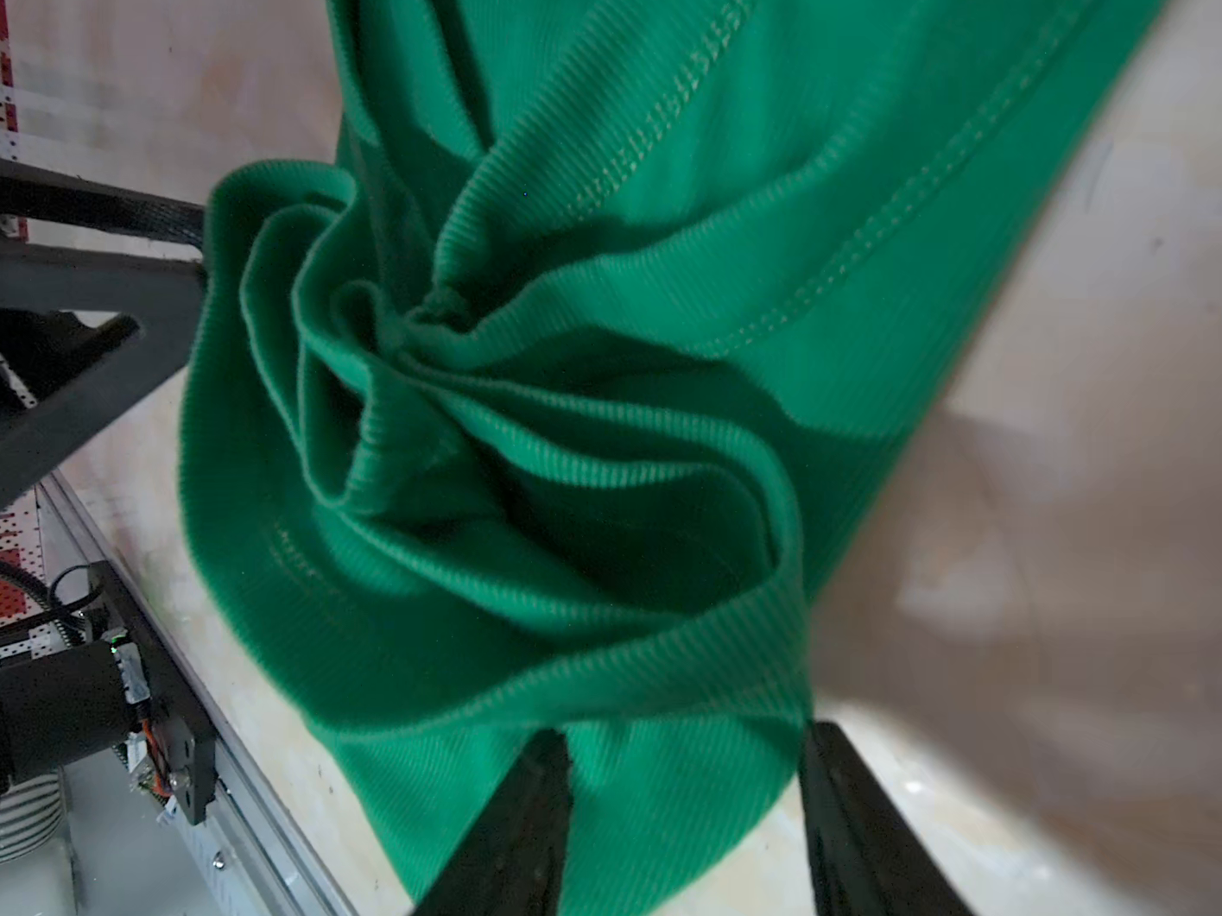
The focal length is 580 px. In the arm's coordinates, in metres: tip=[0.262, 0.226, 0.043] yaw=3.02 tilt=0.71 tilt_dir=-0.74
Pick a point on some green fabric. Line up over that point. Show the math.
Green fabric: pixel (582, 336)
Where the gripper would land: (713, 740)
Error right in the picture: about -0.023 m
Error up in the picture: about 0.068 m
Picture right, in the arm's axes = (cos(yaw), sin(yaw)) = (cos(3.02), sin(3.02)) = (-0.993, 0.121)
Picture up, in the arm's axes = (-sin(yaw), cos(yaw)) = (-0.121, -0.993)
Move = error right * picture right + error up * picture up = -0.023 * (-0.993, 0.121) + 0.068 * (-0.121, -0.993) = (0.015, -0.070) m
Goal = tip + move = (0.262, 0.226) + (0.015, -0.070) = (0.277, 0.156) m
Length of the move = sqrt(0.015^2 + (-0.070)^2) = 0.072 m
Already lined up (within 0.02 m)? 0.072 >= 0.02, so no
